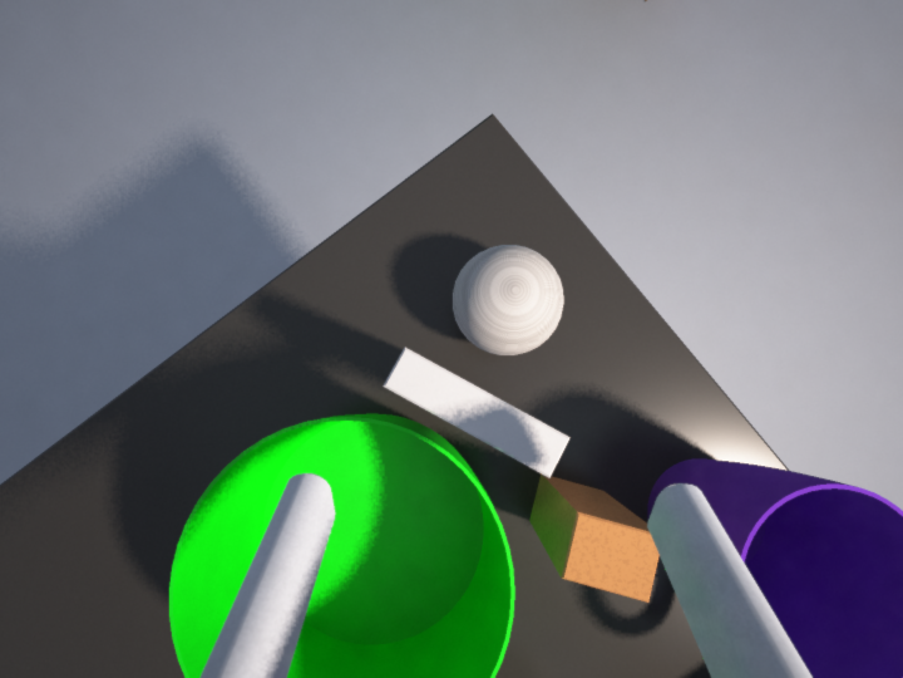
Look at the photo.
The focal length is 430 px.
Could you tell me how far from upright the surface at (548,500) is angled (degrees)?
0 deg
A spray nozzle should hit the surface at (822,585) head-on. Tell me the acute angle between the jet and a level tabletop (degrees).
4 deg
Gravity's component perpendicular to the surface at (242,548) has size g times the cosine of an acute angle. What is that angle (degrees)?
85 deg
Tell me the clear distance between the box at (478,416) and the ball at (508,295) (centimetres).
2 centimetres
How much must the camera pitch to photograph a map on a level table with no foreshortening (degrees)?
5 deg
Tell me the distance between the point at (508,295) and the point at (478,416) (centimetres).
7 centimetres
